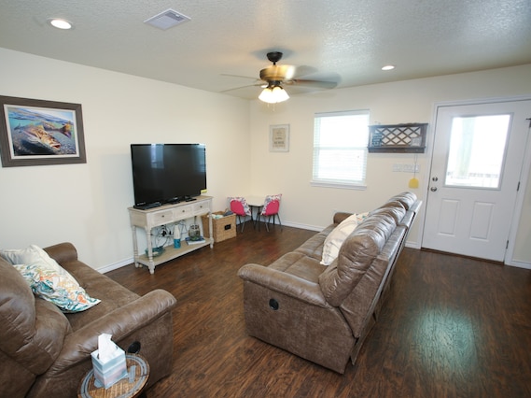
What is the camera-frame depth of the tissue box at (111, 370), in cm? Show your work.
Edges: (97, 351), (97, 386)
True size across the line of sight ≈ 16.4 cm
Size in the image = 386 - 351 = 35 px
Focal length ≈ 280 px
Distance = focal length × true size / size in the image = 280 × 16.4 / 35 = 131.2 cm
